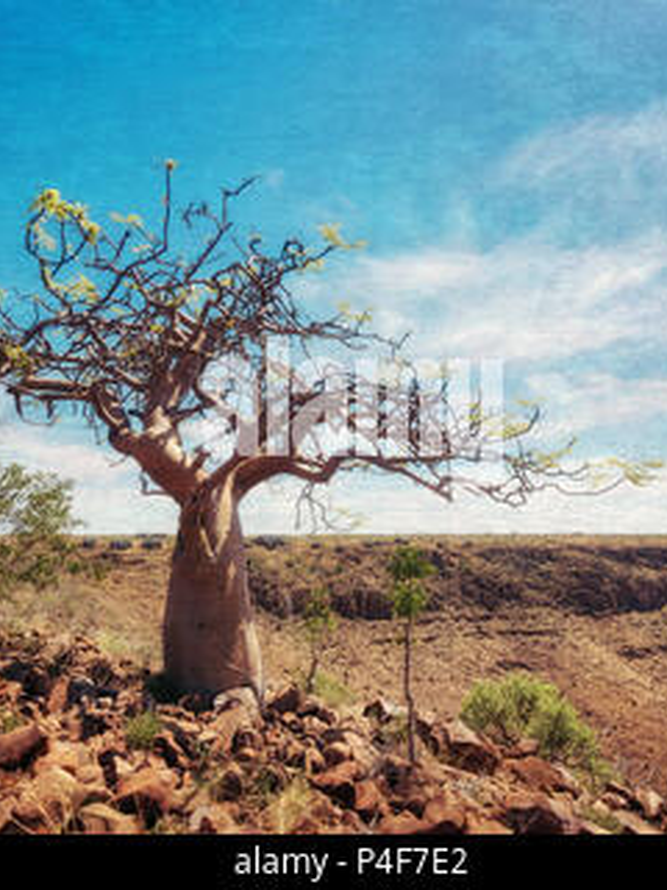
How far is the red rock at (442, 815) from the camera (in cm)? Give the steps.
Endpoints: (422, 816), (468, 816)
Real size: about 24.6 cm
Size in the image = 468 - 422 = 46 px
Focal length: about 570 px
Depth = focal length * real size / size in the image = 570 * 24.6 / 46 = 304.8 cm
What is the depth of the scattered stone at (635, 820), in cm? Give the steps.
Endpoints: (613, 811), (661, 834)
Real size: about 39.9 cm
Size in the image = sqrt((661 - 613)^2 + (834 - 811)^2) = 53 px
Depth = focal length * real size / size in the image = 570 * 39.9 / 53 = 429.1 cm
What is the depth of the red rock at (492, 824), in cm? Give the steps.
Endpoints: (466, 829), (512, 830)
Real size: about 25.6 cm
Size in the image = sqrt((512 - 466)^2 + (830 - 829)^2) = 46 px
Depth = focal length * real size / size in the image = 570 * 25.6 / 46 = 317.2 cm
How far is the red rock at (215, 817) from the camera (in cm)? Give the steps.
Endpoints: (187, 825), (237, 825)
Real size: about 26.0 cm
Size in the image = 237 - 187 = 50 px
Depth = focal length * real size / size in the image = 570 * 26.0 / 50 = 296.4 cm
